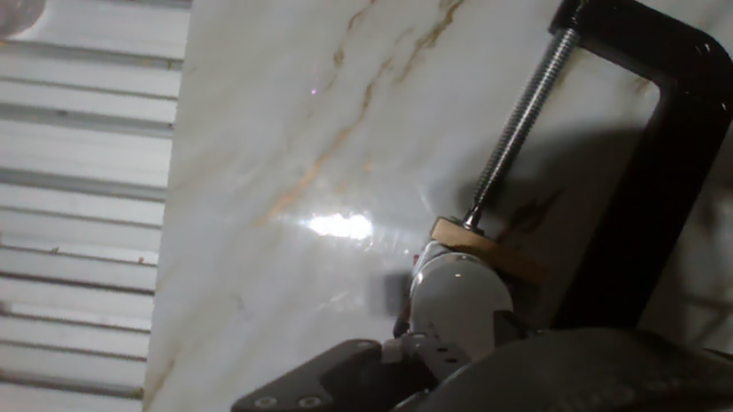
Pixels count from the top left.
what depth is point <272, 366> at
Answer:
36.0 centimeters
What distance separates point <346, 271> from the camera?
Answer:
35.9 centimeters
Depth reading at point <613, 179>?
Answer:
35.3 centimeters
What's the z-distance of point <104, 232> from the camera?
Answer:
36.8 centimeters
Tell me the distance from the camera to point <56, 259>.
Answer:
36.9 centimeters
